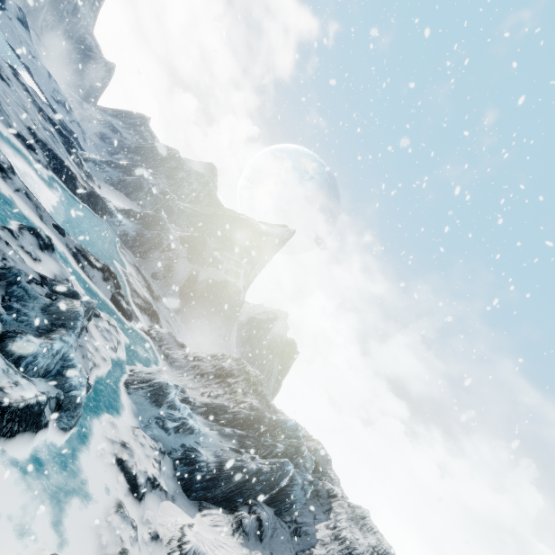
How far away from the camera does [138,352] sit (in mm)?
16863

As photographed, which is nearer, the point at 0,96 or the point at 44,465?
the point at 44,465

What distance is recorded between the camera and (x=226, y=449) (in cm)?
1344

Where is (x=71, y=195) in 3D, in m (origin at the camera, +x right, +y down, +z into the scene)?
(-16.99, -6.72, 23.59)

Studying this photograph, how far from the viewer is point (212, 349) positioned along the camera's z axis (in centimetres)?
4393

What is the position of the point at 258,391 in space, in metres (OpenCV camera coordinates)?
(-1.46, 8.45, 21.25)

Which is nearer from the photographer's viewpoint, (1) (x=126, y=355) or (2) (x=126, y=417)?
(2) (x=126, y=417)

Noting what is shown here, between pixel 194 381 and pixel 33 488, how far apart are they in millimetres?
14573

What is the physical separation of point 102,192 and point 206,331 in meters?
23.8

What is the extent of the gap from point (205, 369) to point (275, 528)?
11.4 meters

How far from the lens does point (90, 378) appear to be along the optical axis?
963cm

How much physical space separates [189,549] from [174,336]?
15.6 meters

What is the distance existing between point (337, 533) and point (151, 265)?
34238mm

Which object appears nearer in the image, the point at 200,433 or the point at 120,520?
the point at 120,520

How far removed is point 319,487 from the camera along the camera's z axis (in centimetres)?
1567

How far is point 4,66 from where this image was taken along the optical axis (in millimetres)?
26600

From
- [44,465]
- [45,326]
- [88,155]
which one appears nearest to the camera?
[44,465]

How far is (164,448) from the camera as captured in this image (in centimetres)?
1119

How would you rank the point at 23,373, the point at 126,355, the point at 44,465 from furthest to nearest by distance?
the point at 126,355
the point at 23,373
the point at 44,465

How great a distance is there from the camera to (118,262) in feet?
85.1

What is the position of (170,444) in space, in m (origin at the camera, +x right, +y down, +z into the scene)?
(-4.34, 6.74, 11.53)

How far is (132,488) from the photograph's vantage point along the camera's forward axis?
26.4 ft

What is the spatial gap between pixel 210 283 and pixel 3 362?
39673 mm
